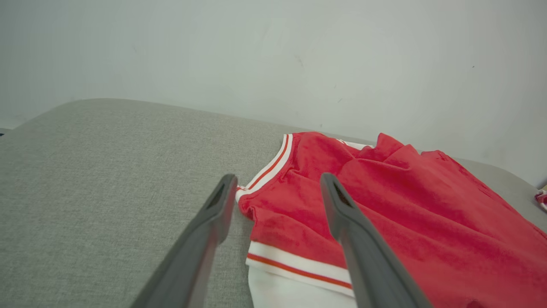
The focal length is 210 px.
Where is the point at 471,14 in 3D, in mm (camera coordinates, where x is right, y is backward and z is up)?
(553, -547, 417)

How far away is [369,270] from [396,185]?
0.22 meters

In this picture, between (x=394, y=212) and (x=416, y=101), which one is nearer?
(x=394, y=212)

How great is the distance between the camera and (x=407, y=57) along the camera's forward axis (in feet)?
1.97

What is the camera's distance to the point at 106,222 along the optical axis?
0.534 ft

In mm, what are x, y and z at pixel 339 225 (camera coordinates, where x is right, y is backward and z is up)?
(25, -81, -24)

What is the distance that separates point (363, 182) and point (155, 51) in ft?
1.96

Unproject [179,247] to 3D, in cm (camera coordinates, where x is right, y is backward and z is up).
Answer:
(-3.0, -6.5, -2.7)

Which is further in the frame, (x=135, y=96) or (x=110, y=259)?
(x=135, y=96)

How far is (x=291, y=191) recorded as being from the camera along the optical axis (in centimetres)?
21.6

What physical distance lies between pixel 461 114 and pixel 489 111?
0.11 m

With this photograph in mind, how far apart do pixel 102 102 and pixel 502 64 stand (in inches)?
42.88

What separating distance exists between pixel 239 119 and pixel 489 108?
0.92m

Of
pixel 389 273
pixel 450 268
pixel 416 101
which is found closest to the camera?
pixel 389 273

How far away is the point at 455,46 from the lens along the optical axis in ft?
1.95

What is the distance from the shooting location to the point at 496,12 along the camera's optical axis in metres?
0.55

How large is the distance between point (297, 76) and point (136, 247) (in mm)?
578

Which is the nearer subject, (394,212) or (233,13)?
(394,212)

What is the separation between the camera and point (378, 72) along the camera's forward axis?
2.035ft

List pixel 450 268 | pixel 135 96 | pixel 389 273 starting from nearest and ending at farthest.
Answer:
pixel 389 273, pixel 450 268, pixel 135 96

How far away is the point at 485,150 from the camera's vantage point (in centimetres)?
83.8

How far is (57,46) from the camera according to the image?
50.8 cm

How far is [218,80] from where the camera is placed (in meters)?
0.59
